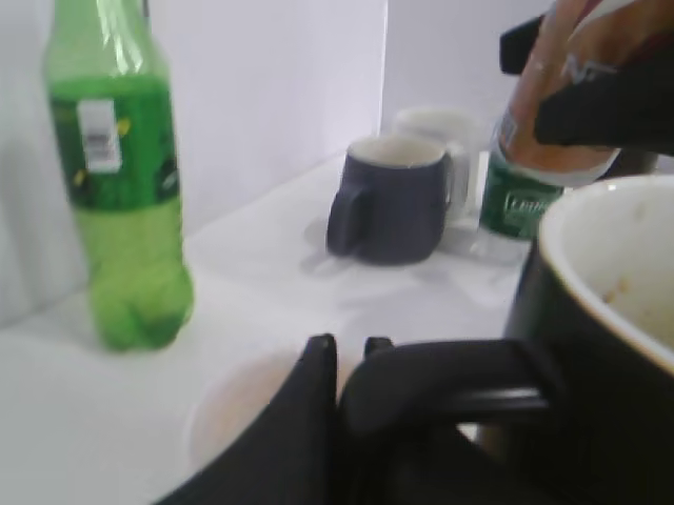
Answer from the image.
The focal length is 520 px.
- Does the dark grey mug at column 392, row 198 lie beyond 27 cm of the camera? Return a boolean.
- true
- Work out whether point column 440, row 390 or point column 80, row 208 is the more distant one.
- The more distant is point column 80, row 208.
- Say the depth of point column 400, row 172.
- That's 38.1 cm.
